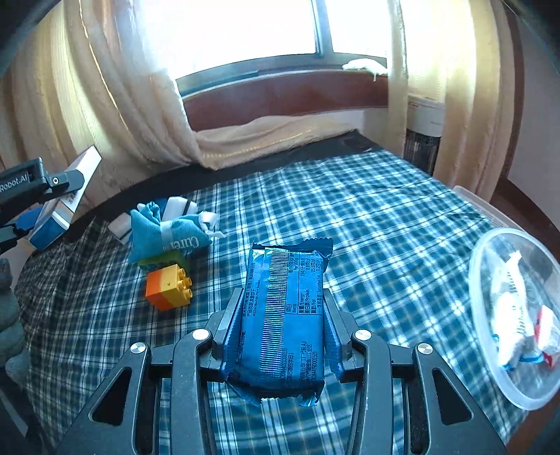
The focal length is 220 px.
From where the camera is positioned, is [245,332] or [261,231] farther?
[261,231]

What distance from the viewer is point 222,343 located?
74 mm

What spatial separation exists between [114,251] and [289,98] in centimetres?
49.1

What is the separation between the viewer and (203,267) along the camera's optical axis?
23.8 cm

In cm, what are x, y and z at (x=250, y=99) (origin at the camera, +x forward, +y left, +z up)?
(41.2, 6.6, 31.1)

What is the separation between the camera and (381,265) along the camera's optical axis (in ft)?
0.667

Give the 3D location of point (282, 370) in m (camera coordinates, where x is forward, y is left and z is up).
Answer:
(0.081, -0.001, -0.058)

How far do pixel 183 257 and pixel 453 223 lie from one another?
1.151 ft

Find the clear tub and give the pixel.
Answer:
[511,315]

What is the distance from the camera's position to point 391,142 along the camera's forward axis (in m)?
0.500

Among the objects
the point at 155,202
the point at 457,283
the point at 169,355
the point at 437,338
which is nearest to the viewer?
the point at 169,355

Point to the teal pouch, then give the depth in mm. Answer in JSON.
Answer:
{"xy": [168, 238], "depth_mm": 210}

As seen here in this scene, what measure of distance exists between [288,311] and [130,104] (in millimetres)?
396

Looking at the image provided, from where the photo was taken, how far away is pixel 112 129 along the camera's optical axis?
0.919ft

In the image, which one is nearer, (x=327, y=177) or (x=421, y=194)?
(x=421, y=194)

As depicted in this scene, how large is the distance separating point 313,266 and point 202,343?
67 mm

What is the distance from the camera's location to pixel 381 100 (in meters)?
0.485

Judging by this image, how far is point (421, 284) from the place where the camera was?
0.178m

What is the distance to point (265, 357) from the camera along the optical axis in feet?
0.278

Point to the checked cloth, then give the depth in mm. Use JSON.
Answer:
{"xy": [385, 224], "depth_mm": 242}

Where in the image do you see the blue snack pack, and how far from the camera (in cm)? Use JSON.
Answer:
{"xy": [285, 315], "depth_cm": 9.7}
